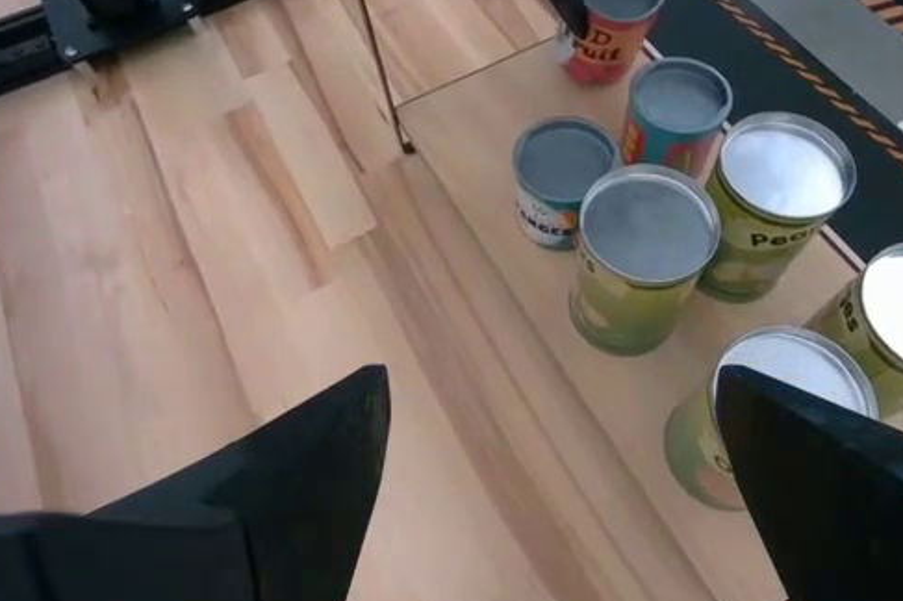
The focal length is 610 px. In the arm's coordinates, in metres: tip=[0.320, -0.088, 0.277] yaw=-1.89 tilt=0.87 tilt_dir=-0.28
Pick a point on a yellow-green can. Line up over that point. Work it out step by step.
Yellow-green can: pixel (783, 177)
Spot straight below the gripper: (548, 552)
Gap right in the picture ≈ 0.124 m
Gap up in the picture ≈ 0.164 m
Picture right, in the arm's axes = (cos(yaw), sin(yaw)) = (cos(-1.89), sin(-1.89)) = (-0.314, -0.949)
Picture up, in the arm's axes = (-sin(yaw), cos(yaw)) = (0.949, -0.314)
Move = gap right × picture right + gap up × picture up = 0.124 × (-0.314, -0.949) + 0.164 × (0.949, -0.314) = (0.117, -0.169) m
New position = tip + move = (0.320, -0.088) + (0.117, -0.169) = (0.437, -0.257) m
Distance to move = √(0.117² + (-0.169)²) = 0.206 m
Lined up before moving (within 0.02 m)? 0.206 ≥ 0.02, so no
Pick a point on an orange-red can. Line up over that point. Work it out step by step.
Orange-red can: pixel (614, 47)
Spot straight below the gripper: (548, 552)
Gap right in the picture ≈ 0.053 m
Gap up in the picture ≈ 0.303 m
Picture right, in the arm's axes = (cos(yaw), sin(yaw)) = (cos(-1.89), sin(-1.89)) = (-0.314, -0.949)
Picture up, in the arm's axes = (-sin(yaw), cos(yaw)) = (0.949, -0.314)
Move = gap right × picture right + gap up × picture up = 0.053 × (-0.314, -0.949) + 0.303 × (0.949, -0.314) = (0.271, -0.145) m
New position = tip + move = (0.320, -0.088) + (0.271, -0.145) = (0.591, -0.233) m
Distance to move = √(0.271² + (-0.145)²) = 0.307 m
Lined up before moving (within 0.02 m)? 0.307 ≥ 0.02, so no
